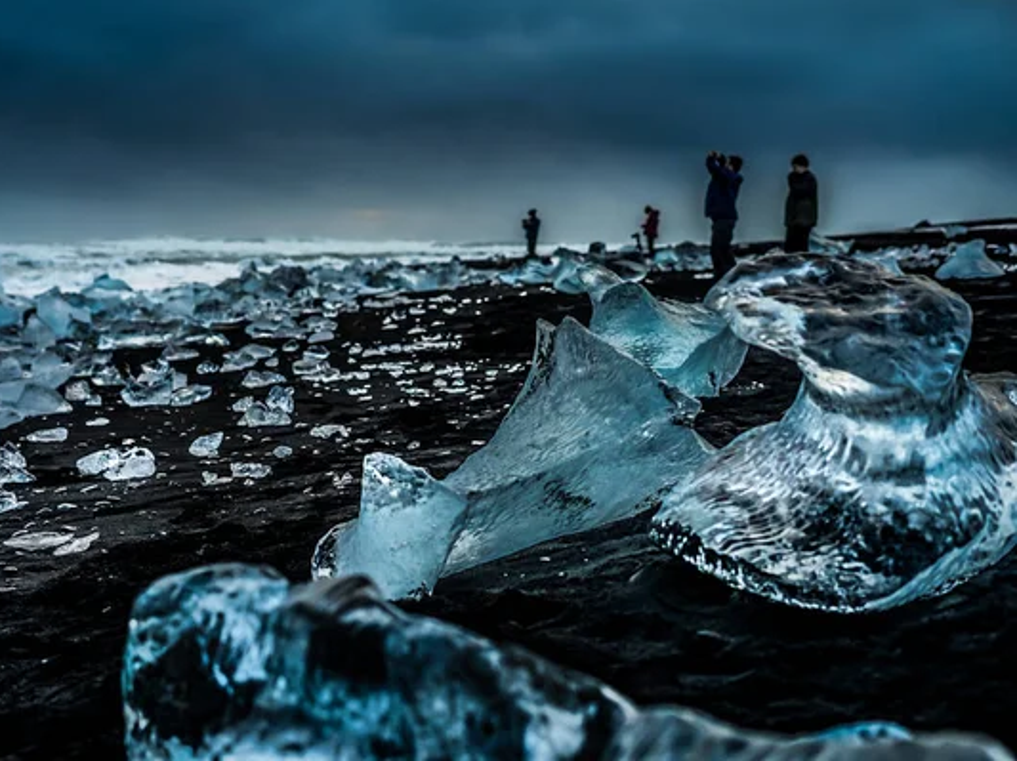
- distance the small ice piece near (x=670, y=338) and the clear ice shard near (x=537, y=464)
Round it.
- 1.1m.
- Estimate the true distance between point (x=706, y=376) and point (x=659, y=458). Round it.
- 0.8m.
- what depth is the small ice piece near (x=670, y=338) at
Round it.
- 2.7m.
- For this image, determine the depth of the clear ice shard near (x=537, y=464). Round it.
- 1.7m.
